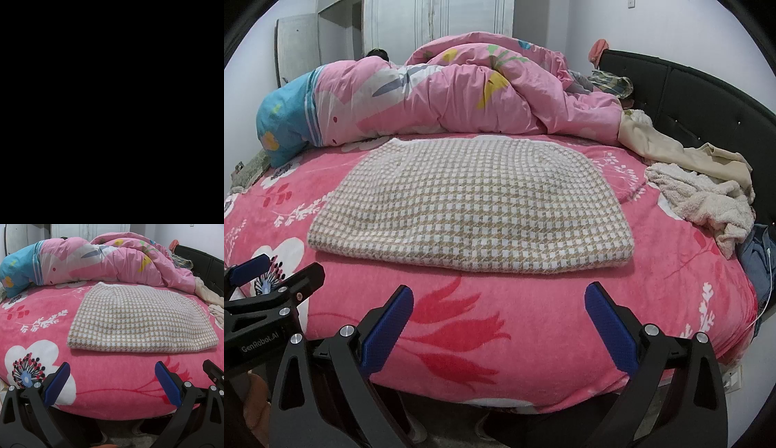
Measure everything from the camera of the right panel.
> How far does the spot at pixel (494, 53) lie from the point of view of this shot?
0.46 m
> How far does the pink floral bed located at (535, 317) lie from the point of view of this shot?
0.22 m
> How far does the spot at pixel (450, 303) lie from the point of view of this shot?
0.23 m
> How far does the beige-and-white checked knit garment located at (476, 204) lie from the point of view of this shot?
0.27 m
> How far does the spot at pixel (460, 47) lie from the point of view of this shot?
0.48 m
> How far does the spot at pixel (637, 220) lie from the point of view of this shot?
0.32 m
